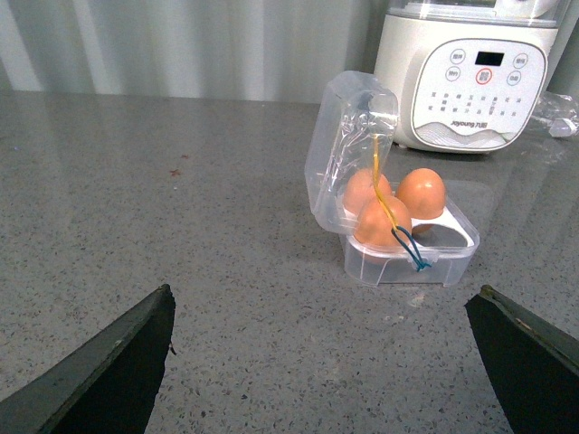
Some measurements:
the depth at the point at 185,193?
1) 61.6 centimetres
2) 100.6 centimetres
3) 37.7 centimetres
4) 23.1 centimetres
3) 37.7 centimetres
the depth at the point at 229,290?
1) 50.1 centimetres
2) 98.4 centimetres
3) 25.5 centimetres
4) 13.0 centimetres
3) 25.5 centimetres
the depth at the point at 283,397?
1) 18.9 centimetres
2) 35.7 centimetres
1) 18.9 centimetres
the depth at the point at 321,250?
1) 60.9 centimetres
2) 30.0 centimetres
2) 30.0 centimetres
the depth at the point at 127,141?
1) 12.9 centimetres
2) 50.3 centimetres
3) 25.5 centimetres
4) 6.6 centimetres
2) 50.3 centimetres
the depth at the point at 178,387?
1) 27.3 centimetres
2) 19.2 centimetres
2) 19.2 centimetres
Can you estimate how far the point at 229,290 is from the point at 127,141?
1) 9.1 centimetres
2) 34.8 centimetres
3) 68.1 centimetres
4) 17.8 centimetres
2) 34.8 centimetres
